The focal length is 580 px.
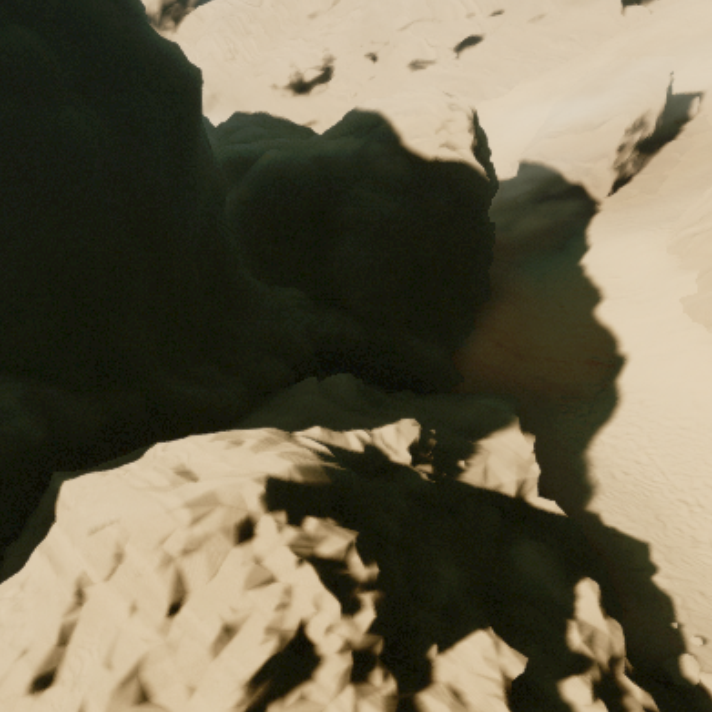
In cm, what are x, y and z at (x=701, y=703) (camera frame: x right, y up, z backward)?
(840, -866, -1506)

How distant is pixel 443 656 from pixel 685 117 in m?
44.2

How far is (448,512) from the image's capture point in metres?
17.2

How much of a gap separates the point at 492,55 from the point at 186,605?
215 feet

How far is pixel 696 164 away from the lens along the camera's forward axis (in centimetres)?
4101

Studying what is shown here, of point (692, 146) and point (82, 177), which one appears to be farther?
point (692, 146)

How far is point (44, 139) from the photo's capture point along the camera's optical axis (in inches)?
738

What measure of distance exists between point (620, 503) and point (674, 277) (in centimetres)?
1256

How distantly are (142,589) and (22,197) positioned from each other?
14.7 meters

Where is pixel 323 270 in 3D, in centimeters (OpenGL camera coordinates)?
(-199, 449, -3222)

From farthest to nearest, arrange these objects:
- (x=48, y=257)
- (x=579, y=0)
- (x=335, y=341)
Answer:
(x=579, y=0) > (x=335, y=341) > (x=48, y=257)

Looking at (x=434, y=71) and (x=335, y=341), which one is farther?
(x=434, y=71)

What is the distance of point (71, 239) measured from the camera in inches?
729

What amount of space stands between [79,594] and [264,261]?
962 inches

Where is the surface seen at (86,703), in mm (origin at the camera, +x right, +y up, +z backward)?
(-4184, -5423, -8068)

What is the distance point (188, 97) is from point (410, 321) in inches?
587

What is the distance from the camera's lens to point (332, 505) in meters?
12.2

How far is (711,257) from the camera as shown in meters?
28.9

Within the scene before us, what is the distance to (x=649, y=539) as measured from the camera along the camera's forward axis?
20453 millimetres

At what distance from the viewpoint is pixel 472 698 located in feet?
35.7

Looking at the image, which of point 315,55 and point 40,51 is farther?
point 315,55

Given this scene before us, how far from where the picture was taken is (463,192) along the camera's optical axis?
104 ft

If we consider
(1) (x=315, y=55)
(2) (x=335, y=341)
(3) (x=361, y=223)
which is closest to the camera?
(2) (x=335, y=341)
